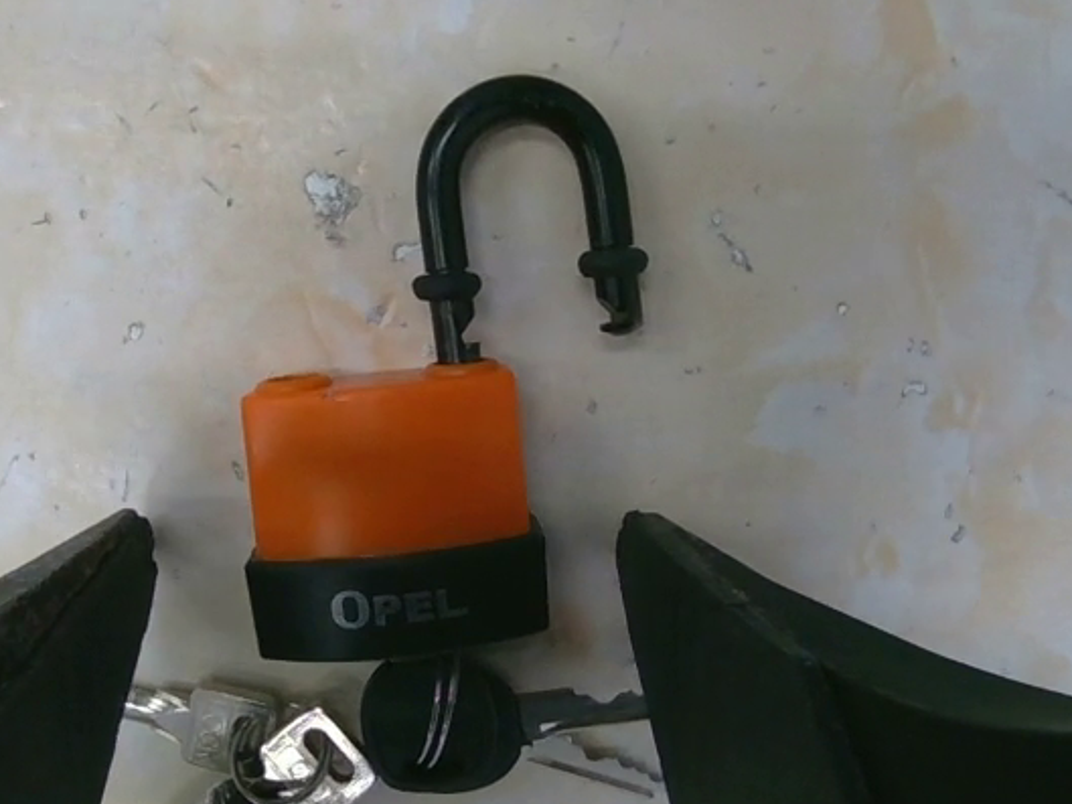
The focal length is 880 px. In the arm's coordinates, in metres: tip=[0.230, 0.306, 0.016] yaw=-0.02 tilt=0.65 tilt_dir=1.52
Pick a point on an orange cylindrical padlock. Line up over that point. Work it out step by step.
Orange cylindrical padlock: pixel (398, 555)
Where the gripper would land: (390, 531)
Error right in the picture ≈ 0.001 m
Error up in the picture ≈ 0.004 m
Picture right, in the arm's axes = (cos(yaw), sin(yaw)) = (cos(-0.02), sin(-0.02)) = (1.000, -0.020)
Picture up, in the arm's axes = (-sin(yaw), cos(yaw)) = (0.020, 1.000)
Move = error right × picture right + error up × picture up = 0.001 × (1.000, -0.020) + 0.004 × (0.020, 1.000) = (0.001, 0.004) m
Goal = tip + move = (0.230, 0.306) + (0.001, 0.004) = (0.231, 0.310) m
Distance to move = √(0.001² + 0.004²) = 0.004 m
Lined up to begin with (within 0.02 m)? 0.004 < 0.02, so yes
